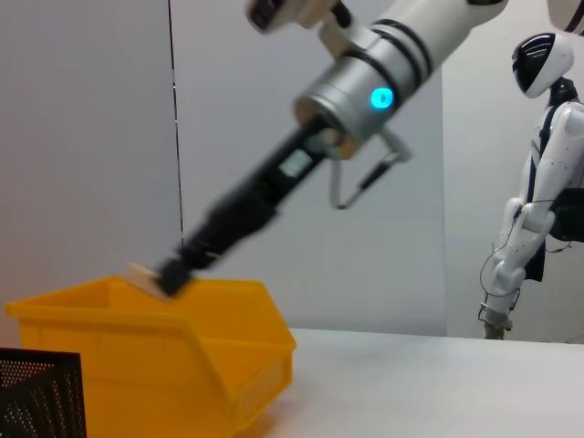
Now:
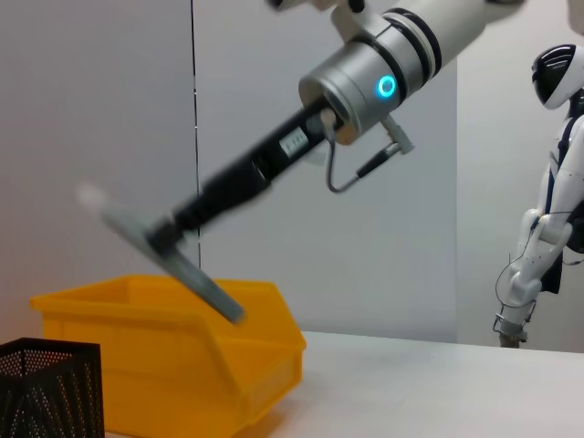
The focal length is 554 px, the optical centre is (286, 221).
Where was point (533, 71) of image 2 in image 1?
[513, 60]
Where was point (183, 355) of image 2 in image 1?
[169, 361]
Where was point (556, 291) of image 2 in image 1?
[539, 279]
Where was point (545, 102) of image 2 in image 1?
[525, 91]
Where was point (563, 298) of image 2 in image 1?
[546, 285]
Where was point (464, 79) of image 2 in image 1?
[444, 70]
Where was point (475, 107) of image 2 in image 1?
[456, 97]
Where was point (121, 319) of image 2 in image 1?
[103, 325]
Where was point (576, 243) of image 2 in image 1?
[558, 231]
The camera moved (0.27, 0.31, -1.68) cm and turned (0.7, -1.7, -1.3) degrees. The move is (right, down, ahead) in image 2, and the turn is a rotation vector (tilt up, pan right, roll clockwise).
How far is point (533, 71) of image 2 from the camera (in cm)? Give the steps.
Same point in image 1: (513, 60)
Lens distortion: small
Corrected for the turn = (513, 60) rotated by (-0.7, 1.7, 1.3) degrees = (535, 71)
Disparity in x = 535 - 533 = 2 px, too small to triangulate
Depth by eye ≈ 192.0 cm
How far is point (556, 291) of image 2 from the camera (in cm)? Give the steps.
Same point in image 1: (539, 279)
Lens distortion: small
Corrected for the turn = (539, 279) rotated by (-0.7, 1.7, 1.3) degrees = (558, 293)
Disparity in x = 558 - 556 = 2 px, too small to triangulate
Depth by eye ≈ 190.4 cm
